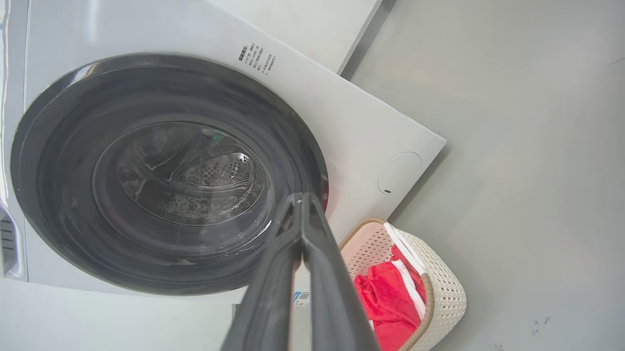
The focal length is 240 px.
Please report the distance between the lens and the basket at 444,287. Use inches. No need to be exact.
That's 15 inches.
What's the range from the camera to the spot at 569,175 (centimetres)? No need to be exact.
Its depth is about 34 centimetres.
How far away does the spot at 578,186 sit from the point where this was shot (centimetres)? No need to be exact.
Close to 33 centimetres.
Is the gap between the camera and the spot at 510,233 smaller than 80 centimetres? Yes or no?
Yes
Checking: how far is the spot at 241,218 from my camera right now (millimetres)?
Roughly 522 millimetres from the viewpoint.
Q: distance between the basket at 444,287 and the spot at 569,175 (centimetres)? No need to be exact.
I'd say 25 centimetres.
